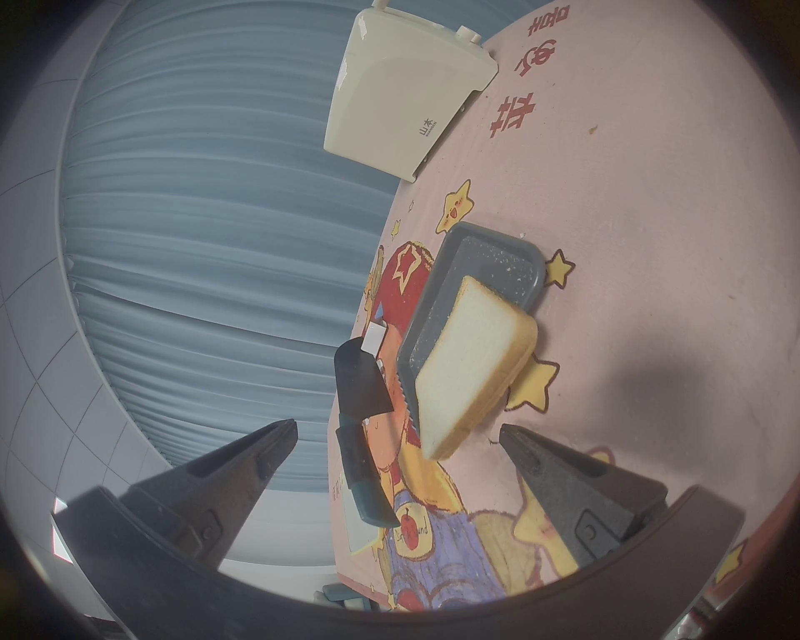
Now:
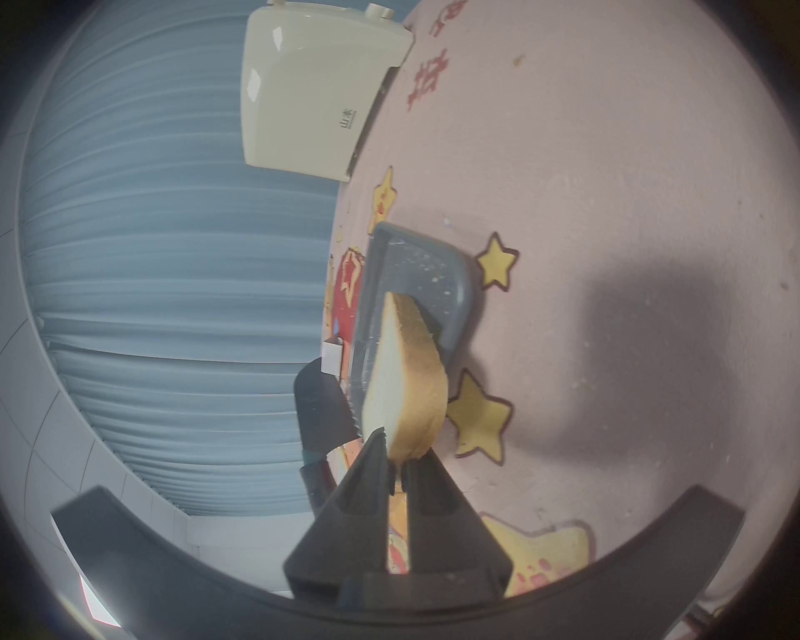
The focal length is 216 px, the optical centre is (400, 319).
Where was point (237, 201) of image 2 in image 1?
[292, 181]
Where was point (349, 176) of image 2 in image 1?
[415, 178]
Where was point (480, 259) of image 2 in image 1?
[547, 265]
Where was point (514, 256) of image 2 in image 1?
[571, 267]
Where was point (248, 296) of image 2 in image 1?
[285, 272]
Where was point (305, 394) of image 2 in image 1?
[344, 366]
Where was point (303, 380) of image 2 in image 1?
[343, 353]
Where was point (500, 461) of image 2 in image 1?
[544, 410]
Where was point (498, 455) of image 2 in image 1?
[542, 405]
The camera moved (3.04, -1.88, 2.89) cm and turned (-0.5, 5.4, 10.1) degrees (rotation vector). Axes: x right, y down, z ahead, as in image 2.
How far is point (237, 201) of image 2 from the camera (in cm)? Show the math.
Same point in image 1: (292, 181)
Lens distortion: too large to triangulate
Depth by eye ≈ 63.9 cm
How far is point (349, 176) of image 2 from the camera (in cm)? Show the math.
Same point in image 1: (415, 178)
Lens distortion: too large to triangulate
Depth by eye ≈ 28.1 cm
